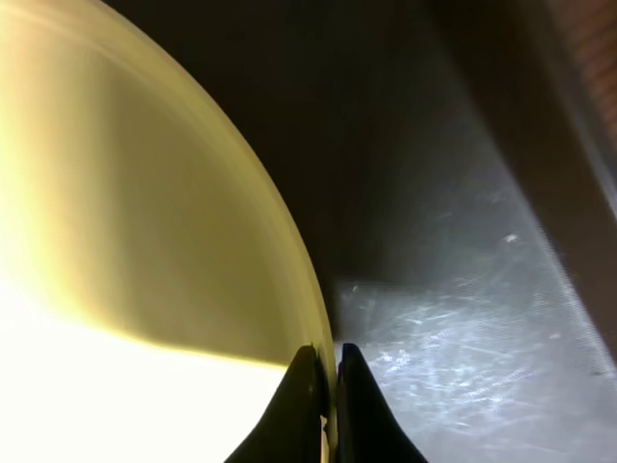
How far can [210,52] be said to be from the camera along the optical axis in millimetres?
93

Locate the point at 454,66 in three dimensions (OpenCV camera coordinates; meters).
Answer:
(0.032, -0.036, 0.089)

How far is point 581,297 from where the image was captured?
3.91 inches

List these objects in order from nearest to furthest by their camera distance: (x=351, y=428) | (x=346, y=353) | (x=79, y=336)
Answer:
(x=351, y=428) → (x=346, y=353) → (x=79, y=336)

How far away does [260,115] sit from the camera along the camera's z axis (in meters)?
0.096

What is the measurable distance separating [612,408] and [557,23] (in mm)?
97

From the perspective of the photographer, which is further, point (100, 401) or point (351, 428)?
point (100, 401)

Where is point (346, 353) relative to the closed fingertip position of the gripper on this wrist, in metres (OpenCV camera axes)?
(0.005, -0.008, -0.005)

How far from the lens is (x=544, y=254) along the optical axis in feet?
0.320

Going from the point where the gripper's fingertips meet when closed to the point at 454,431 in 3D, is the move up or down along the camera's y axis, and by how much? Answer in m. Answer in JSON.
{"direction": "down", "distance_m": 0.021}

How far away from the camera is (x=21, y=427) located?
12.1 centimetres

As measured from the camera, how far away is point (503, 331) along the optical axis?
10.4 cm

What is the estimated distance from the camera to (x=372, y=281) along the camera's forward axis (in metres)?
0.104

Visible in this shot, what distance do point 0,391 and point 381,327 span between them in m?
0.107

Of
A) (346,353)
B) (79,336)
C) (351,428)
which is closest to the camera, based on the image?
(351,428)

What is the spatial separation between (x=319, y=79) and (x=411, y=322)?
0.208 feet

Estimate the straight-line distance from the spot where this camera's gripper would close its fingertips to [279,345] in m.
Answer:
0.015

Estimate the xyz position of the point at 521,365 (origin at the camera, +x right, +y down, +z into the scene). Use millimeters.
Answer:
(55, 35, 106)

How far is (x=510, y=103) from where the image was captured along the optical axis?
89 millimetres

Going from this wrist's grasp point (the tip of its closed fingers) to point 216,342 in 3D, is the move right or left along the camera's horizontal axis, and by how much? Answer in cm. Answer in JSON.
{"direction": "left", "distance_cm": 2.7}

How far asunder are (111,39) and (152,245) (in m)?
0.047

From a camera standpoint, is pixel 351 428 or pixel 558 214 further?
pixel 558 214

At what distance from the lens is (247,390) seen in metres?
0.108

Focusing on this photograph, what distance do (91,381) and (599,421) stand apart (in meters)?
0.137

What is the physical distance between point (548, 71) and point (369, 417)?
7.9cm

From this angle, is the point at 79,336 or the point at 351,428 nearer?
the point at 351,428

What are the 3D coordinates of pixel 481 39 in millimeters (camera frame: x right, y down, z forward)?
(37, -41, 87)
